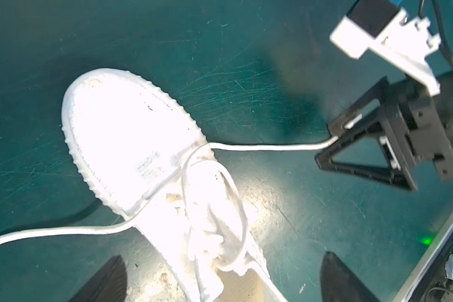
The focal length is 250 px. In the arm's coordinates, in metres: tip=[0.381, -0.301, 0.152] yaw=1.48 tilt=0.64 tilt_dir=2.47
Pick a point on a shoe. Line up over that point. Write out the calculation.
Shoe: pixel (134, 138)
Spot straight below the gripper: (170, 197)
Gap right in the image ≈ -0.025 m
Gap up in the image ≈ 0.040 m
Image right, in the arm's axes = (cos(yaw), sin(yaw)) = (cos(1.48), sin(1.48)) = (0.091, 0.996)
Image up, in the arm's axes = (-sin(yaw), cos(yaw)) = (-0.996, 0.091)
Move = gap right × image right + gap up × image up = -0.025 × (0.091, 0.996) + 0.040 × (-0.996, 0.091) = (-0.042, -0.021) m
Goal = tip + move = (0.381, -0.301) + (-0.042, -0.021) = (0.339, -0.322) m
Length of the move = √((-0.042)² + (-0.021)²) = 0.047 m
Already lined up (within 0.02 m)? 0.047 ≥ 0.02, so no
